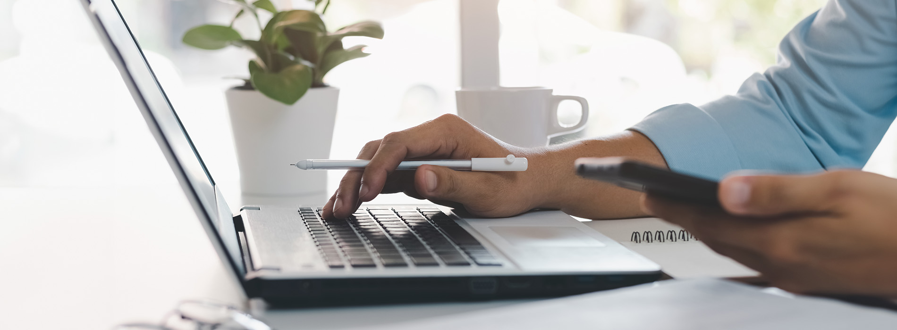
The straight-line distance between the white stylus pen at pixel x=413, y=164 and the laptop keyboard at pixel x=395, y=239 is 12 cm.
Checking the laptop keyboard against the white coffee mug, the farther from the camera turns out to be the white coffee mug.
As for pixel x=828, y=237 and the white stylus pen, the farther away is the white stylus pen.
Straight-line distance, pixel x=828, y=237 to the white coffee mug at pixel x=518, y=113: 45 cm.
The estimated distance from pixel x=725, y=109 to pixel x=781, y=146 is 5 cm.
Looking through the camera, pixel x=850, y=78 is about 77 cm away.
